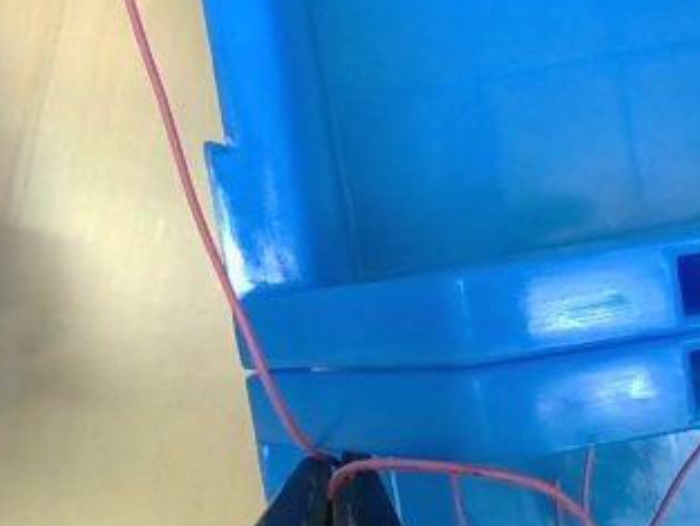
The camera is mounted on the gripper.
**Question:** How far into the scene is point 607,92, counting from the camera? Report lengths in mm.
**Answer:** 214 millimetres

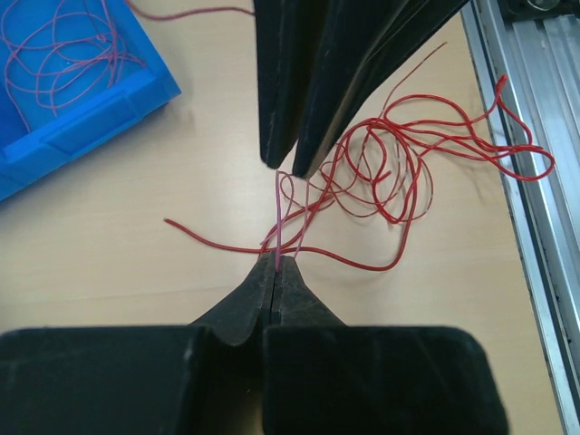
**Question:** How far into the scene is point 271,140, counting from the camera? Report lengths in mm.
**Answer:** 97 millimetres

